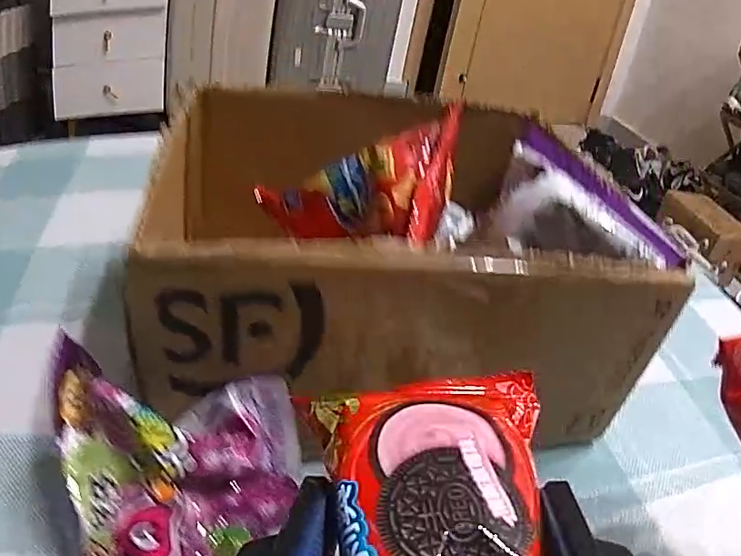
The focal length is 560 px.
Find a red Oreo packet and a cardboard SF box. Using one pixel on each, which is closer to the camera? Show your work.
Red Oreo packet: pixel (445, 516), depth ≈ 11.6 cm
Cardboard SF box: pixel (363, 334), depth ≈ 20.9 cm
Depths: 11.6 < 20.9
Closer: red Oreo packet
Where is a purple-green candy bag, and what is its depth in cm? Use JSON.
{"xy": [172, 489], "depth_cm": 18.7}
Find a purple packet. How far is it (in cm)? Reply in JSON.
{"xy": [581, 207], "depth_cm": 26.2}
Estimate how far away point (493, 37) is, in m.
2.40
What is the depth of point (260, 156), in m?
0.33
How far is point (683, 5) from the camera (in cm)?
241.5
